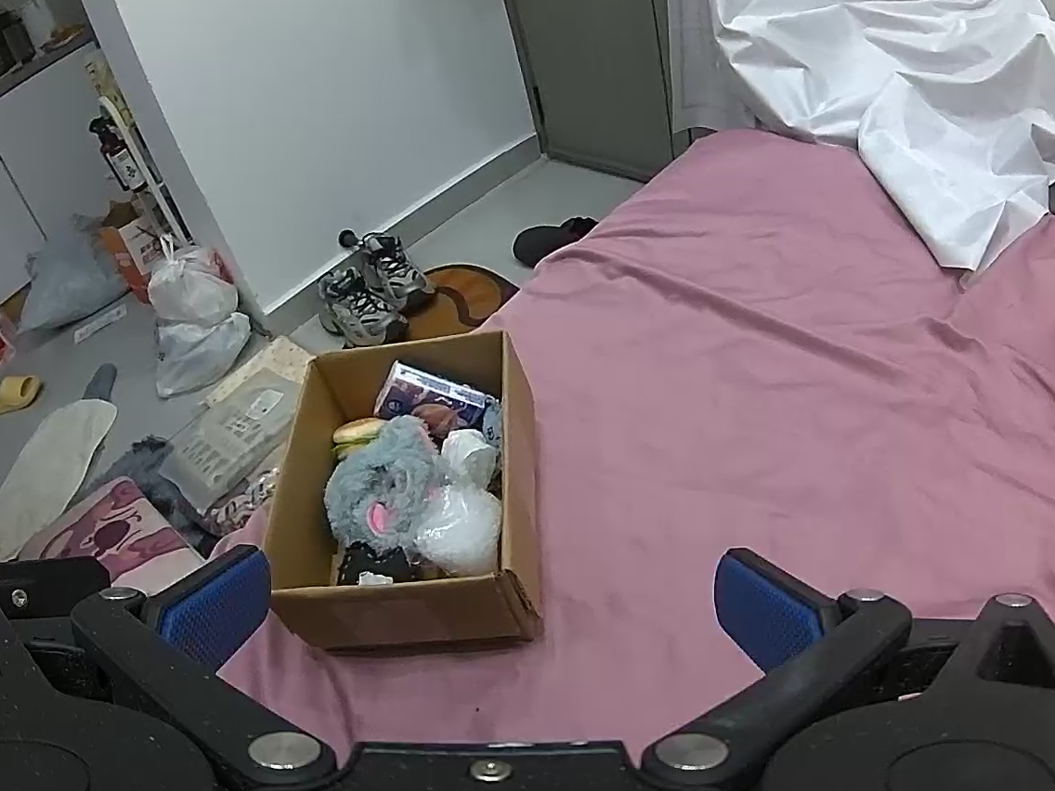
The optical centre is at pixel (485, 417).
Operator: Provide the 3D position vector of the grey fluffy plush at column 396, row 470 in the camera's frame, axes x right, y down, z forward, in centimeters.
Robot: (-6.1, 5.7, 45.5)
